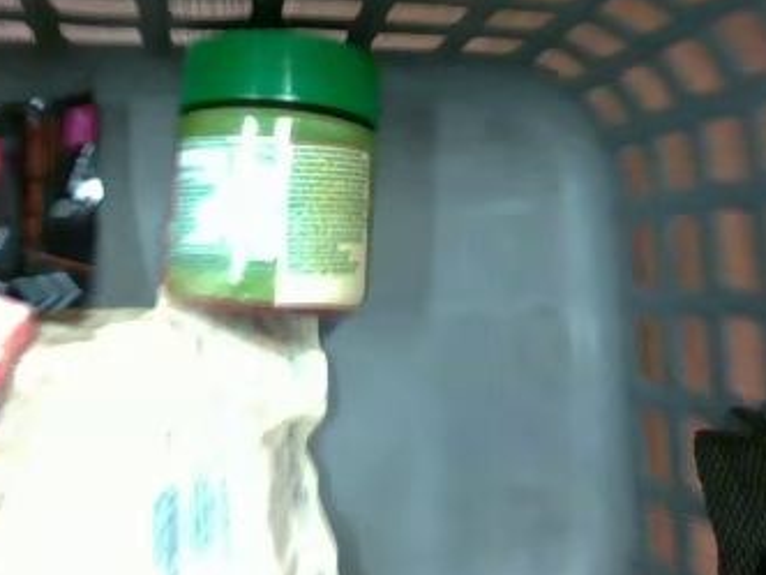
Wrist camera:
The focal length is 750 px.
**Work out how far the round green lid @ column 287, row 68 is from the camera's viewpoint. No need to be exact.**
roughly 22 cm

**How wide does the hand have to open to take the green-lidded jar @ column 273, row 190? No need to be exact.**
roughly 6 cm

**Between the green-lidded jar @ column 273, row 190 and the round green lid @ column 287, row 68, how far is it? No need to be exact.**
roughly 4 cm

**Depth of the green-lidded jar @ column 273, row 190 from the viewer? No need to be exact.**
roughly 21 cm

